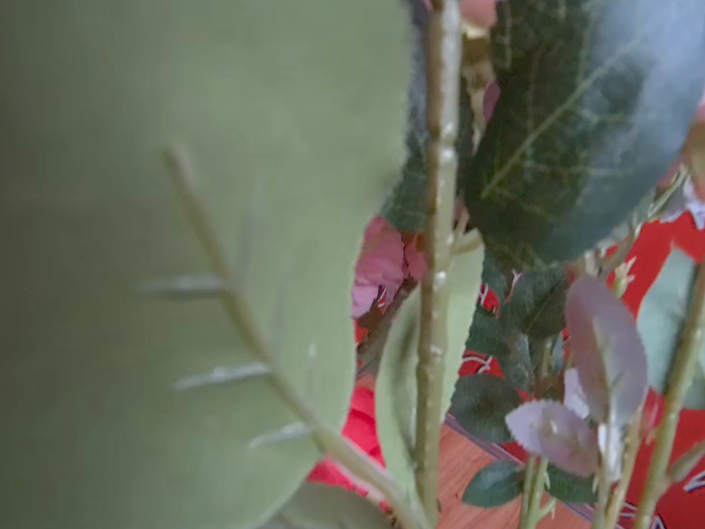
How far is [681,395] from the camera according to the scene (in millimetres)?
113

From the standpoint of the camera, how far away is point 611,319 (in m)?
0.110

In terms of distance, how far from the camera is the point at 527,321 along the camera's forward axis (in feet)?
0.645

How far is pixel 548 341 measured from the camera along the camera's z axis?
195 mm

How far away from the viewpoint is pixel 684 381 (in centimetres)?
11.3

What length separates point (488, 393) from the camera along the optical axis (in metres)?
0.204

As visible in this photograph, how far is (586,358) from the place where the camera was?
0.118m
